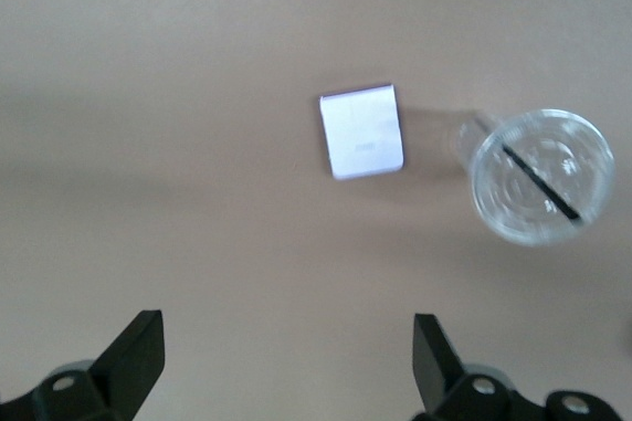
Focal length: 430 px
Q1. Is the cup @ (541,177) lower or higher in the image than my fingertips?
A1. Higher

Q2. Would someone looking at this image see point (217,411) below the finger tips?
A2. Yes

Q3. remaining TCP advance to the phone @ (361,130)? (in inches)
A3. ~11.1 in

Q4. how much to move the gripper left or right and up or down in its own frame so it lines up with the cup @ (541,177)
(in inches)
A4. Right 6.8 in, up 1.4 in

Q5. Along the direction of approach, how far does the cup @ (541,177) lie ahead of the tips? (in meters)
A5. ~0.149 m

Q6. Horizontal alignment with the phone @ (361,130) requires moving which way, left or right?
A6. Right

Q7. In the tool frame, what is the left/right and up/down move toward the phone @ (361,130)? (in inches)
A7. Right 2.2 in, up 2.6 in

